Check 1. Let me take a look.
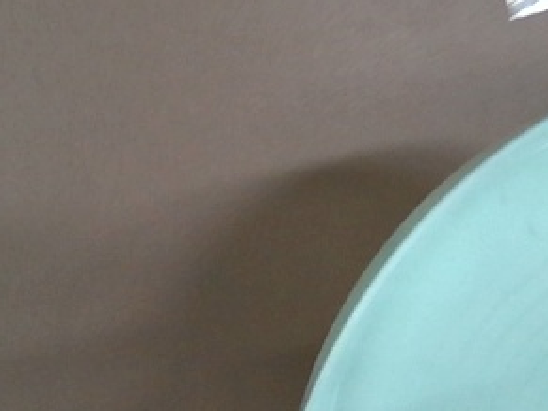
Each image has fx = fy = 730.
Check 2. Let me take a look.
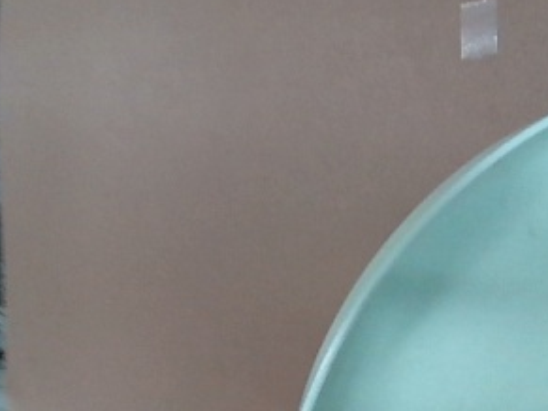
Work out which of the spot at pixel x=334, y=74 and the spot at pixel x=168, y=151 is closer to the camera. The spot at pixel x=334, y=74
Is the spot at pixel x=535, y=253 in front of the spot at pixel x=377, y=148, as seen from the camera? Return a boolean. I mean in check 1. True
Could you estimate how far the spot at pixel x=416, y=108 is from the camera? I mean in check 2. 0.424 m
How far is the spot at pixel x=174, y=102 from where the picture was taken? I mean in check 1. 0.236 m
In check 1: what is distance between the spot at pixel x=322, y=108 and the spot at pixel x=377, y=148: 0.023 m
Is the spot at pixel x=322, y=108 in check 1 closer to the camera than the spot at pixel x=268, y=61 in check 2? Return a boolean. True
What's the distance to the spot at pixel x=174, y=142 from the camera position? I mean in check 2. 0.624 m
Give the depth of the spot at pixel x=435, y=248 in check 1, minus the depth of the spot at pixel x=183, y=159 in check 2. -0.471 m
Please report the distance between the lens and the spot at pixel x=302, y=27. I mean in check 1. 0.238 m
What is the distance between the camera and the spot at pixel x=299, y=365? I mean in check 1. 0.250 m
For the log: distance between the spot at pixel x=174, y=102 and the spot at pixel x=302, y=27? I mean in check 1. 0.048 m
